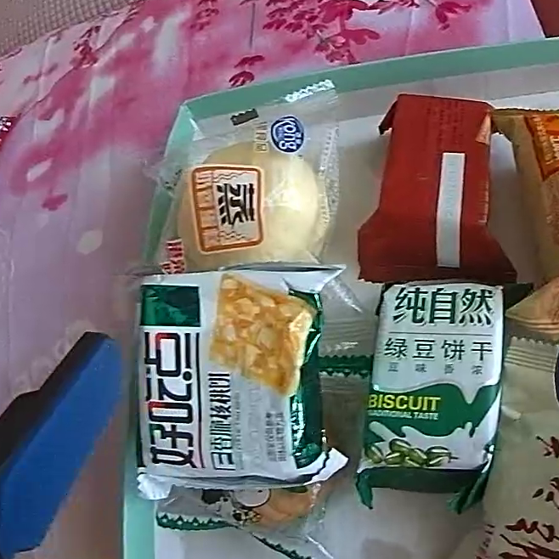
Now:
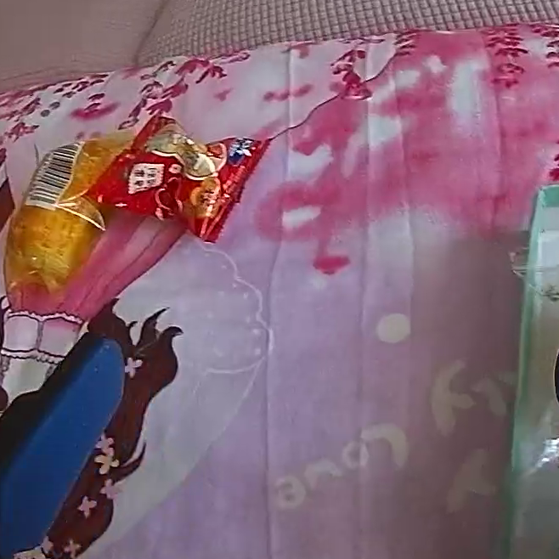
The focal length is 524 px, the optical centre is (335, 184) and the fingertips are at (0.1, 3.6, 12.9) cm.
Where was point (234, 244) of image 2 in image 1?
out of view
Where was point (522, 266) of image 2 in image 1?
[154, 167]
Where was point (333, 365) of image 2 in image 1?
[49, 280]
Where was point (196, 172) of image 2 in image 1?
out of view
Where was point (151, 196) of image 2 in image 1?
out of view
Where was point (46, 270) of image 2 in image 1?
out of view
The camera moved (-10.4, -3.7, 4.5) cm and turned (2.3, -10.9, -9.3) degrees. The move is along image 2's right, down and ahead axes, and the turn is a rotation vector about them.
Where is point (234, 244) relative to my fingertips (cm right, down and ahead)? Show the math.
In image 1: out of view, so can't triangulate
Estimated depth ≈ 26.5 cm
Right of the camera = (x - centre x) · depth / focal length = (234 - 335) · 26.5 / 524 = -5.1 cm
Down from the camera = (y - centre y) · depth / focal length = (244 - 184) · 26.5 / 524 = 3.0 cm
Offset = (right, down, depth) - fingertips = (-5.1, 3.0, 26.5) - (0.1, 3.6, 12.9) = (-5.2, -0.6, 13.6) cm
Between the fingers? no
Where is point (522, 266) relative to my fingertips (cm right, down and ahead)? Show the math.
In image 1: (154, 167)
Lens distortion: too large to triangulate
Estimated depth ≈ 18.3 cm
Right of the camera ≈ 6.9 cm
Down from the camera ≈ 3.0 cm
Offset = (right, down, depth) - fingertips = (6.9, 3.0, 18.3) - (0.1, 3.6, 12.9) = (6.8, -0.6, 5.4) cm
Between the fingers? no
